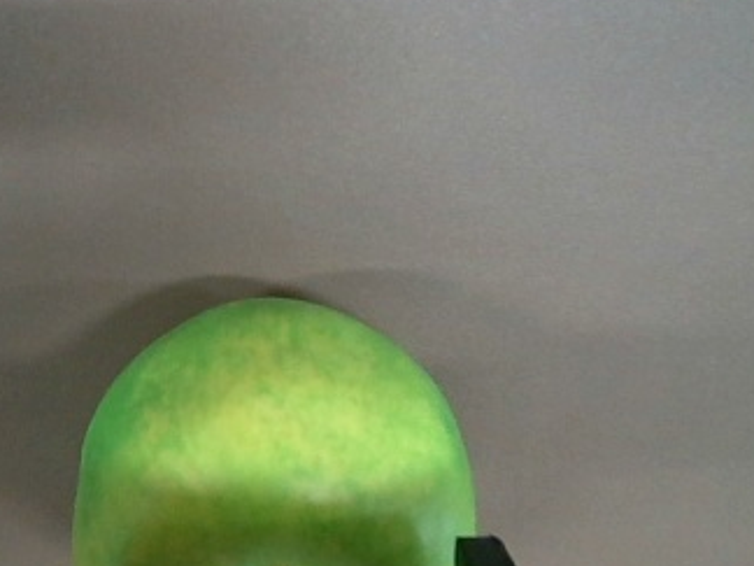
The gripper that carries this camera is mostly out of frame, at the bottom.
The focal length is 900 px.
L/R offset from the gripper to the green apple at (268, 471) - 14mm right
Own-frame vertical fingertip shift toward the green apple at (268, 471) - Up
